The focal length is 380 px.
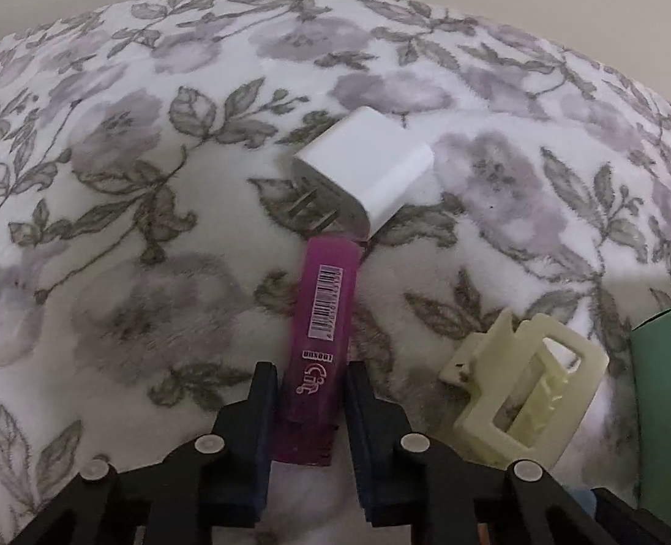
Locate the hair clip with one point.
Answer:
(521, 395)

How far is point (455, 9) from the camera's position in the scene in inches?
9.75

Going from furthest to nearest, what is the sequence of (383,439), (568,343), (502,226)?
(502,226), (568,343), (383,439)

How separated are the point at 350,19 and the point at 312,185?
17.2 centimetres

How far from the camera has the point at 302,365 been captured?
0.392ft

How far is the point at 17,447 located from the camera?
102 millimetres

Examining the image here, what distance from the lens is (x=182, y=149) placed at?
16.9cm

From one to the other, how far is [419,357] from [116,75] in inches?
10.05

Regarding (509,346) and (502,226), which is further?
(502,226)

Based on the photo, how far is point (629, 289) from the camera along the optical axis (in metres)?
0.147

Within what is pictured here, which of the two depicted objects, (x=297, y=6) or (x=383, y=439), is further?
(x=297, y=6)

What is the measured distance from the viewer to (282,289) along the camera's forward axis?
14.0cm

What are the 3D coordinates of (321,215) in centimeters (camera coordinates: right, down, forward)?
(-0.6, -2.3, 15.4)

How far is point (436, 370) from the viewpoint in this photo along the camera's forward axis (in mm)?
129

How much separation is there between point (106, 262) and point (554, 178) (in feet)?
0.732

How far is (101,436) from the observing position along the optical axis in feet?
0.363

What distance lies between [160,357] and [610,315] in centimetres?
19.5

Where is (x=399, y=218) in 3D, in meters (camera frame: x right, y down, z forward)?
(0.027, -0.023, 0.156)
